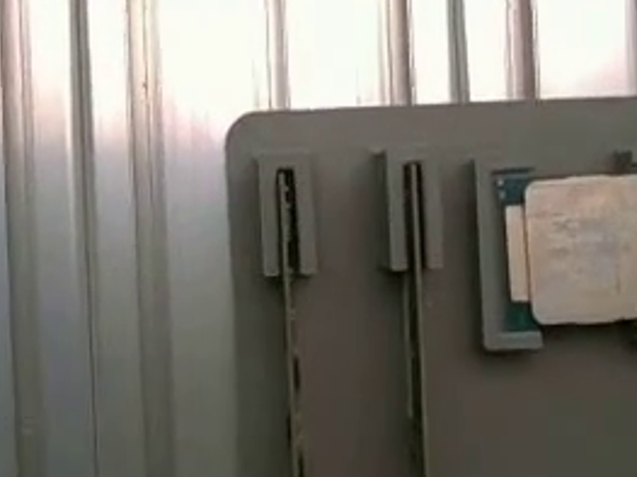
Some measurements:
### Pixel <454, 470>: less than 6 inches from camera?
no

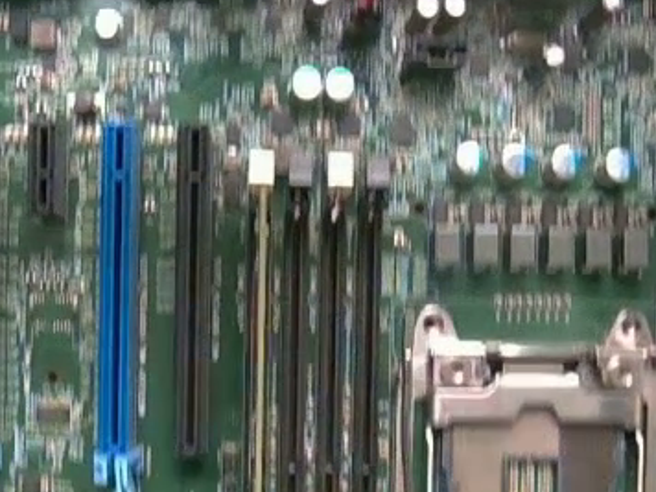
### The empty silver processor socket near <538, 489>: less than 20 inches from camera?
yes

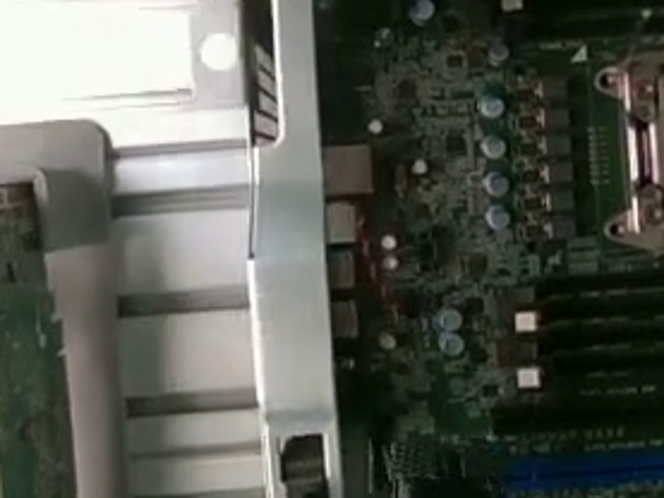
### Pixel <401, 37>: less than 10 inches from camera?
no

